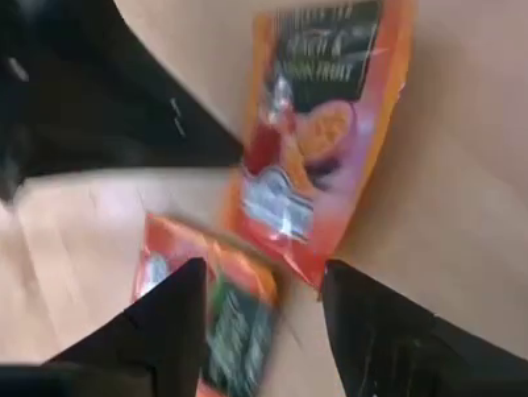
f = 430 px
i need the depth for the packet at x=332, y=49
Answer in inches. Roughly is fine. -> Around 5 in.
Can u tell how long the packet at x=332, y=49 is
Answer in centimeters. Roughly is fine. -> Roughly 8 cm.
